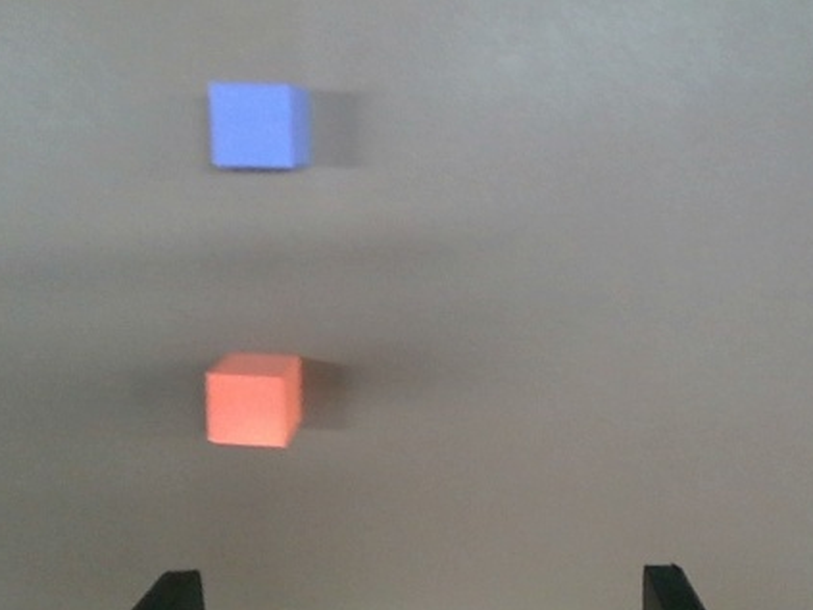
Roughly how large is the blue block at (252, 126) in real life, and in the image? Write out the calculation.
Real span ≈ 7.1 cm
Endpoints: (212, 126), (308, 126)
Span in the image = 308 - 212 = 96 px
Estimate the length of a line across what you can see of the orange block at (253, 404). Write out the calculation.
Real span ≈ 7.9 cm
Endpoints: (253, 355), (253, 445)
Span in the image = 445 - 355 = 90 px
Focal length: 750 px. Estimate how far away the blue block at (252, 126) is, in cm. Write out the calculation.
Distance = focal length · real span / span in the image = 750 · 7.1 / 96 = 55.5 cm
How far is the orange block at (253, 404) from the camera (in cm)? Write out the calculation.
Distance = focal length · real span / span in the image = 750 · 7.9 / 90 = 65.8 cm
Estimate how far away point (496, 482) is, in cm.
69.0
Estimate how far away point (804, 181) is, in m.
0.609
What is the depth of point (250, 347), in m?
0.664
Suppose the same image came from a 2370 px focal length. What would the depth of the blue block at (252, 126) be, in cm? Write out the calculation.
Distance = focal length · real span / span in the image = 2370 · 7.1 / 96 = 175.3 cm
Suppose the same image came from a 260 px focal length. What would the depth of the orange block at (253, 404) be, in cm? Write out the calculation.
Distance = focal length · real span / span in the image = 260 · 7.9 / 90 = 22.8 cm
